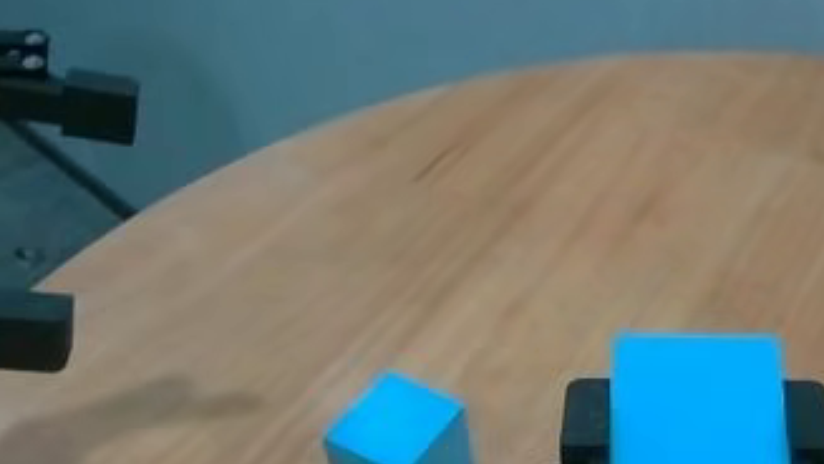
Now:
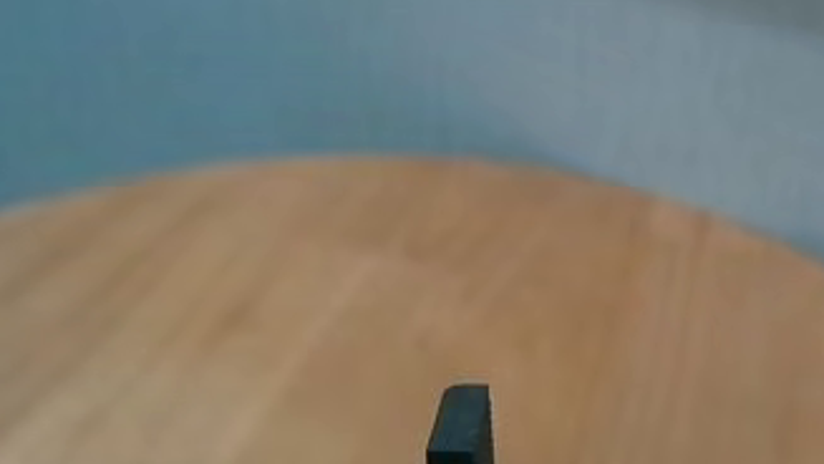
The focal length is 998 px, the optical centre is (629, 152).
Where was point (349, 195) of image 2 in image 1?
[743, 92]
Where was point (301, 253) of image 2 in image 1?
[702, 150]
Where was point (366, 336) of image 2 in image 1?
[783, 242]
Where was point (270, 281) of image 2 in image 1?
[674, 177]
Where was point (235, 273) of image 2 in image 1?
[638, 167]
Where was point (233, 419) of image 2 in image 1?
[654, 319]
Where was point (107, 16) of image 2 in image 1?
out of view
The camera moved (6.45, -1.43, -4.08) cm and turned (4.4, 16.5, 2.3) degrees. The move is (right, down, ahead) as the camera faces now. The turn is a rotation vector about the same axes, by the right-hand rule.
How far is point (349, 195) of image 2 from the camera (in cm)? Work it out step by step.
Same point in image 1: (743, 92)
Lens distortion: small
Corrected for the turn = (743, 92) rotated by (-4.4, -16.5, -2.3) degrees = (452, 170)
Disparity in x = 452 − 349 = 103 px
Pixels from centre = 452 − 629 = -177 px
Depth = (focal length × move right − pixels from centre × move ahead) / disparity = (998 × 6.45 − (-177) × (-4.08)) / 103 = (6437.1 − 722.16) / 103 = 5714.94 / 103 = 55.5 cm
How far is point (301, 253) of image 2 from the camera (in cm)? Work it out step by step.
Same point in image 1: (702, 150)
Lens distortion: small
Corrected for the turn = (702, 150) rotated by (-4.4, -16.5, -2.3) degrees = (412, 231)
Disparity in x = 412 − 301 = 111 px
Pixels from centre = 412 − 629 = -217 px
Depth = (focal length × move right − pixels from centre × move ahead) / disparity = (998 × 6.45 − (-217) × (-4.08)) / 111 = (6437.1 − 885.36) / 111 = 5551.74 / 111 = 50.0 cm
